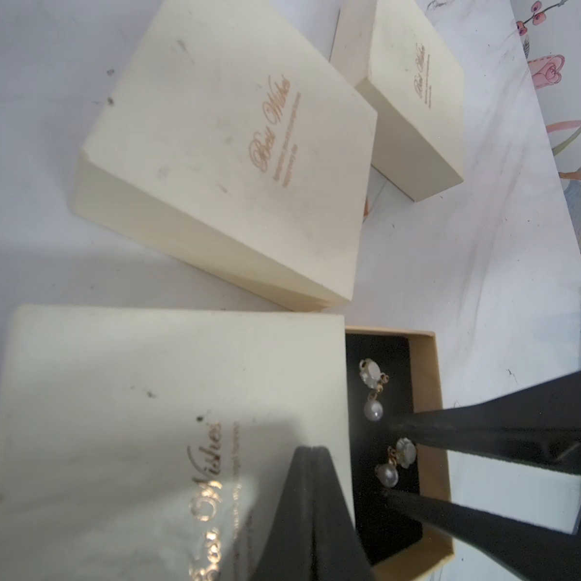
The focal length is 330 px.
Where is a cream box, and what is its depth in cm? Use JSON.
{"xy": [223, 168], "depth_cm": 9.8}
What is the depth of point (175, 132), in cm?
9.0
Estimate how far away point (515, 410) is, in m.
0.099
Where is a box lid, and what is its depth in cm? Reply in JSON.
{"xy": [159, 410], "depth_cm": 7.3}
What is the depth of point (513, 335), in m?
0.298
